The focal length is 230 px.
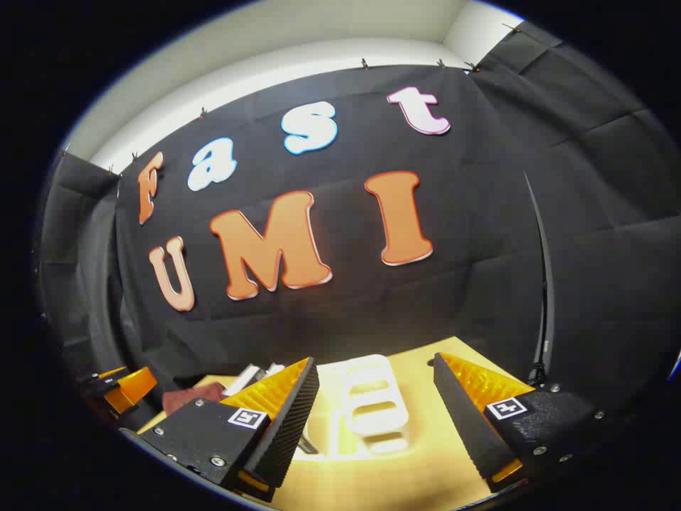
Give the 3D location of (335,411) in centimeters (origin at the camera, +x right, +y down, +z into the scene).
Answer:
(-2.6, 45.6, 45.7)

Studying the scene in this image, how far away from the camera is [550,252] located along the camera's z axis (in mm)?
536

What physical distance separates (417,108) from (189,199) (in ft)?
2.847

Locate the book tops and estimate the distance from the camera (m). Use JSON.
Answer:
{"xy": [241, 380], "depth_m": 0.355}

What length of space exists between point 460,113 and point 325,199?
0.603 metres

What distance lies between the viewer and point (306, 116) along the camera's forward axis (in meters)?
0.619

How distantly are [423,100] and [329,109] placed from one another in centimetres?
33.4

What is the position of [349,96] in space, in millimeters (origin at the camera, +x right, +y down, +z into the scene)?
(10, -630, 604)

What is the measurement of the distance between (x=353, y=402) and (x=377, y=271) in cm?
41.6

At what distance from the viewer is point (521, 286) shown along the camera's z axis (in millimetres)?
609

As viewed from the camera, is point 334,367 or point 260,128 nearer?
point 334,367

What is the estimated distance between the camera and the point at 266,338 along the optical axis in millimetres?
712

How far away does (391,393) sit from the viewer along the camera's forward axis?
1.086 ft

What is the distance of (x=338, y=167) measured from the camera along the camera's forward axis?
0.614 metres

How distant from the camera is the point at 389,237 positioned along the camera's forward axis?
2.057 feet

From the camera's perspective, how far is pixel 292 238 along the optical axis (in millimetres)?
633

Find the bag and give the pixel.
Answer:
[194,394]

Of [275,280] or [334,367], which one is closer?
[334,367]
